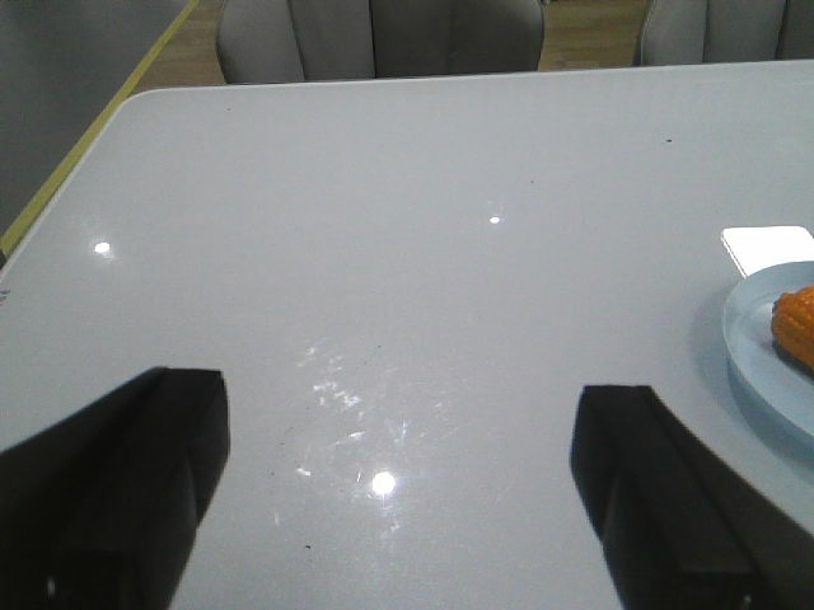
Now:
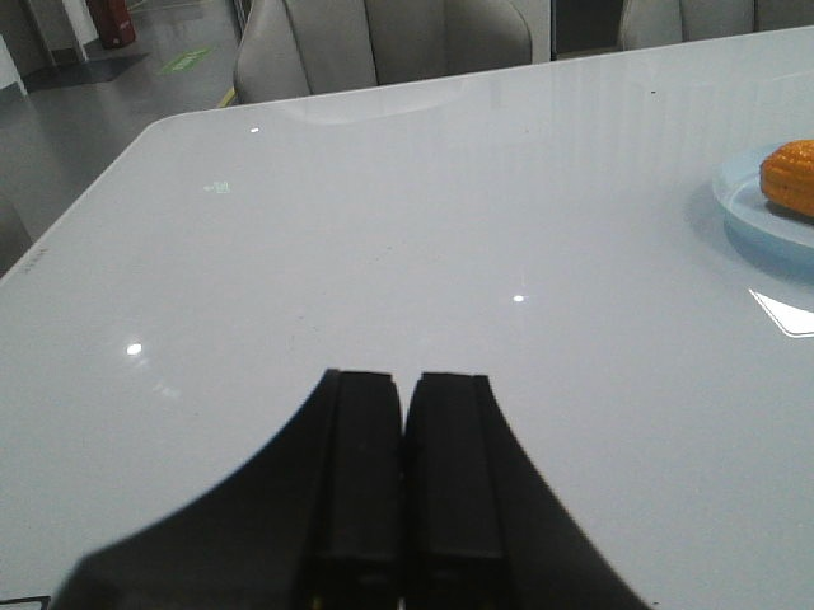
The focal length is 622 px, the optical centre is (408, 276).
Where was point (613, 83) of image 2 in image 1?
[628, 117]
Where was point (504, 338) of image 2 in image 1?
[495, 503]
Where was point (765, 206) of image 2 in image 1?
[772, 346]
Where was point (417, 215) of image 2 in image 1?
[412, 296]
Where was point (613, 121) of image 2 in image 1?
[624, 179]
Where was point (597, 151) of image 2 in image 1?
[604, 226]
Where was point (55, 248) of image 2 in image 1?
[18, 287]
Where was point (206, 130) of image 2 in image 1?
[185, 119]
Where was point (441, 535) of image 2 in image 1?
on the gripper
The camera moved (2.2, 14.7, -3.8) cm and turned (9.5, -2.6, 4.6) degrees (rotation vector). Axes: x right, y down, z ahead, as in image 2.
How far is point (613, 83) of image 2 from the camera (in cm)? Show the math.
In image 1: (628, 117)
Lens distortion: small
Corrected for the turn = (628, 117) rotated by (-9.5, 2.6, -4.6) degrees = (644, 204)
Parallax in y = 204 - 83 = 121 px
Pixels from centre = 204 - 276 = -72 px
Depth = (focal length * move down - pixels from centre * move ahead) / parallax = (622 * 14.7 - (-72) * (-3.8)) / 121 = (9143.4 - 273.6) / 121 = 8869.8 / 121 = 73.3 cm
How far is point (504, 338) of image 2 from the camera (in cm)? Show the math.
In image 1: (495, 503)
Lens distortion: small
Corrected for the turn = (495, 503) rotated by (-9.5, 2.6, -4.6) degrees = (556, 621)
Parallax in y = 621 - 338 = 283 px
Pixels from centre = 621 - 276 = 345 px
Depth = (focal length * move down - pixels from centre * move ahead) / parallax = (622 * 14.7 - 345 * (-3.8)) / 283 = (9143.4 - (-1311)) / 283 = 10454.4 / 283 = 36.9 cm
